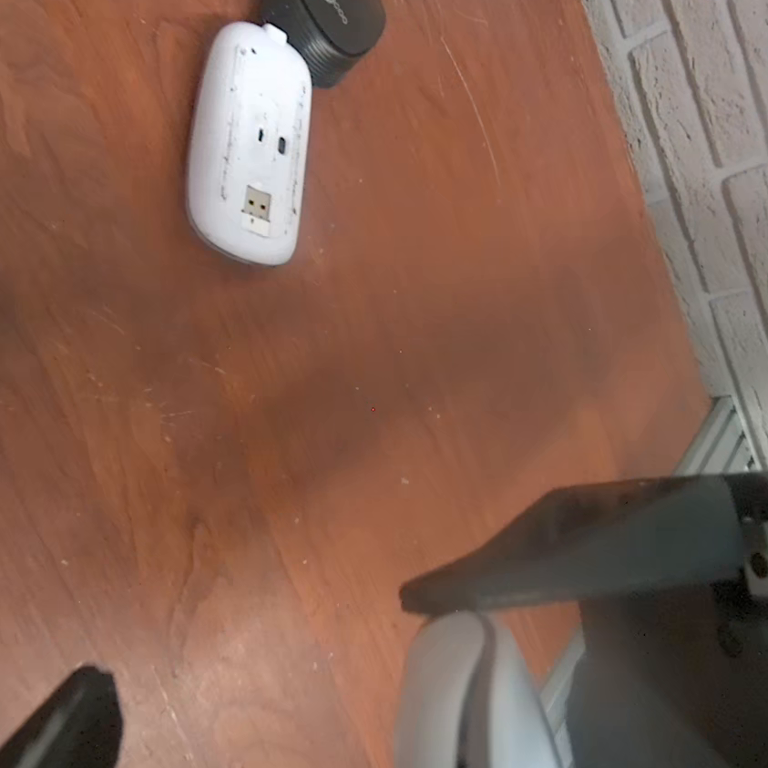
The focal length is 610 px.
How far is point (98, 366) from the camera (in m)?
0.24
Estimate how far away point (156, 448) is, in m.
0.25
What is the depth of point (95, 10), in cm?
26.8
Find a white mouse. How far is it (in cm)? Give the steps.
Location: (251, 113)
Endpoints: (237, 259), (261, 25)
Size in pixels = sqrt((261 - 237)^2 + (259 - 25)^2) = 235 px
True size: about 11.1 cm
Depth = focal length * true size / size in pixels = 610 * 11.1 / 235 = 28.8 cm
